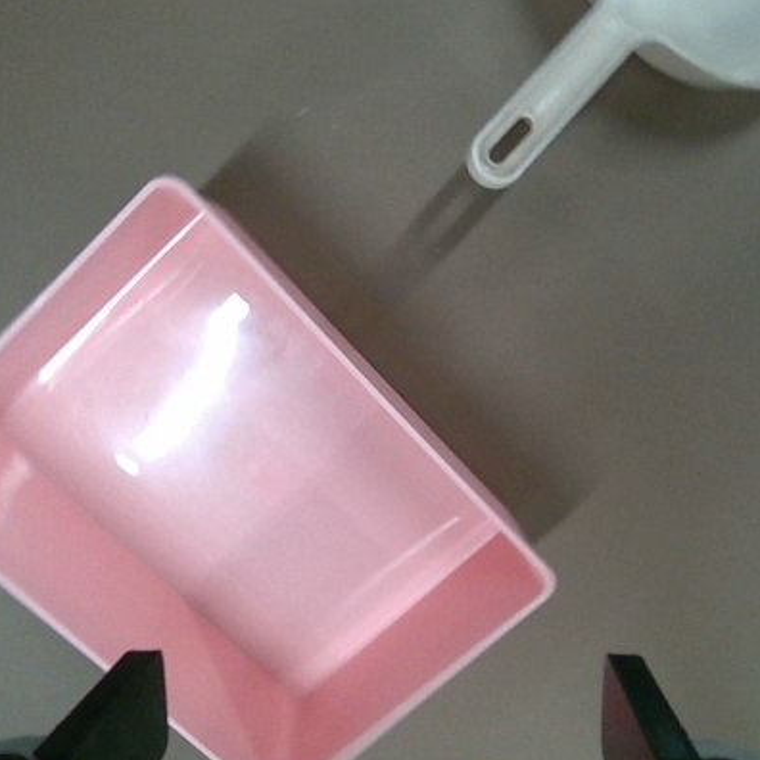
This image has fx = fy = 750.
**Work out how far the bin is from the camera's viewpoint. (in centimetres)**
Around 52.8 centimeters.

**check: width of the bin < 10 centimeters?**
No.

